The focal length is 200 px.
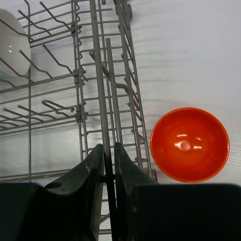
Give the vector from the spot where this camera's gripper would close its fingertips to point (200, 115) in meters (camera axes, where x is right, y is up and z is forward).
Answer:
(0.131, 0.028, 0.160)

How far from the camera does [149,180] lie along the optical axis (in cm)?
8.1

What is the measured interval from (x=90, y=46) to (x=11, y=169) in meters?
0.303

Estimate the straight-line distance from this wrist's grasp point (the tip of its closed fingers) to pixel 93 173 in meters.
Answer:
0.058

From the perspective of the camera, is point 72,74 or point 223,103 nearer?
point 223,103

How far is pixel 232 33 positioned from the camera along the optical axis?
35.9 cm

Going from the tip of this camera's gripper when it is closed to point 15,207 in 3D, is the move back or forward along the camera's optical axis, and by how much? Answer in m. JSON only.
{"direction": "back", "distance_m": 0.118}

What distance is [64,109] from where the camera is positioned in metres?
0.399

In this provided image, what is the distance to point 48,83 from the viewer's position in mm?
418

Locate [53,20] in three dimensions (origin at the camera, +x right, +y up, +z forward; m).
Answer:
(-0.153, 0.227, 0.447)

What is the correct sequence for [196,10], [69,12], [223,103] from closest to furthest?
[223,103] < [196,10] < [69,12]

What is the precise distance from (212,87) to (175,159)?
0.472ft

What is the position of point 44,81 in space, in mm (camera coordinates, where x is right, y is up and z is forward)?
(-162, 83, 417)

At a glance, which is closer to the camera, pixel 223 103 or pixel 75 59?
pixel 223 103

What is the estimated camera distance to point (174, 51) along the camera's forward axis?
0.378 meters

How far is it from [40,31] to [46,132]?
23.7cm

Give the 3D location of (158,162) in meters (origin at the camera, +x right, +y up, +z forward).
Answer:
(0.057, -0.064, 0.302)

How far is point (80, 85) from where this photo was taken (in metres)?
0.386

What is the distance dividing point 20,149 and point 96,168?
36.6 cm

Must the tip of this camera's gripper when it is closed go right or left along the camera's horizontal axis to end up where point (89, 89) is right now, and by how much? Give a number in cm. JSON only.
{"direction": "left", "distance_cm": 5.4}

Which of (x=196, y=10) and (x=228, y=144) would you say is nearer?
(x=228, y=144)

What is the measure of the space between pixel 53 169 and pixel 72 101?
13.7 centimetres

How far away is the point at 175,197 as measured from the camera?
3.2 centimetres

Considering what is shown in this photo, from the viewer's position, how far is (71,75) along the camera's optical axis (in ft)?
1.320

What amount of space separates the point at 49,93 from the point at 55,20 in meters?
0.171

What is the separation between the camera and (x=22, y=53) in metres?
0.368

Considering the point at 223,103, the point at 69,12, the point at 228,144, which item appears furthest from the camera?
the point at 69,12
